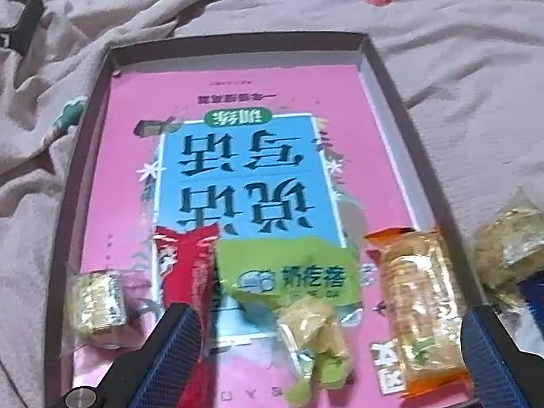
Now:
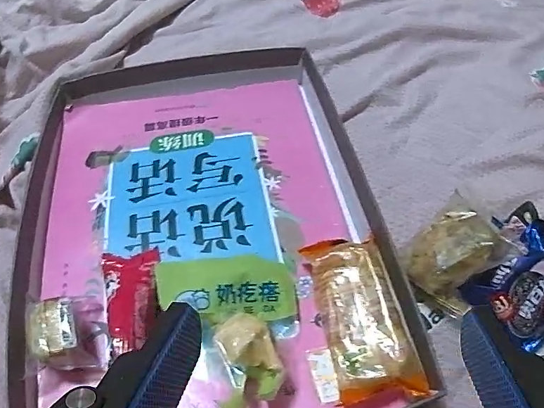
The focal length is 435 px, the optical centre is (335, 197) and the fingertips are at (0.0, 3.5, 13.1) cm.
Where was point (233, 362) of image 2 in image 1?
[300, 347]
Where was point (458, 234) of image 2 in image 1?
[524, 230]
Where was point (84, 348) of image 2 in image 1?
[132, 326]
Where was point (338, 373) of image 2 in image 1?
[405, 363]
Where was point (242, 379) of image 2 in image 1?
[309, 366]
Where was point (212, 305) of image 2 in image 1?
[277, 287]
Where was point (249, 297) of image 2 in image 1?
[314, 281]
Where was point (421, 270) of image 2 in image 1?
[486, 264]
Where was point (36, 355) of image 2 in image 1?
[77, 331]
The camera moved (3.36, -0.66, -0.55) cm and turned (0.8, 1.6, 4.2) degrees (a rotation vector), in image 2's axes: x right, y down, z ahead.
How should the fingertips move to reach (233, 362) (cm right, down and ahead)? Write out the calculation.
Same point in image 1: (300, 347)
Lens distortion: too large to triangulate
Estimated depth ≈ 19.9 cm
Right of the camera ≈ -5.0 cm
Down from the camera ≈ 8.1 cm
From the fingertips = (right, down, depth) - fingertips = (-5.0, 8.1, 19.9) - (0.0, 3.5, 13.1) = (-5.0, 4.6, 6.8) cm
If I closed now, would that point be between the fingertips? no
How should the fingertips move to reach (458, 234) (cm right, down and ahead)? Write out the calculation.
Same point in image 1: (524, 230)
Lens distortion: too large to triangulate
Estimated depth ≈ 24.3 cm
Right of the camera ≈ 7.1 cm
Down from the camera ≈ 2.1 cm
From the fingertips = (right, down, depth) - fingertips = (7.1, 2.1, 24.3) - (0.0, 3.5, 13.1) = (7.1, -1.4, 11.2) cm
If I closed now, would that point be between the fingertips? no
